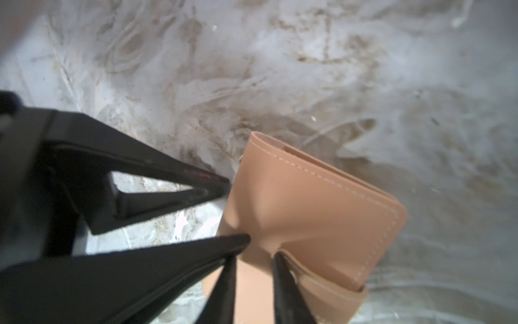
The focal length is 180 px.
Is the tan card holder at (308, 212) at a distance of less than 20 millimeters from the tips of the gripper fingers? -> Nope
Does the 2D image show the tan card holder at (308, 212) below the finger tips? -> Nope
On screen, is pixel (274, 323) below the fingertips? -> Yep
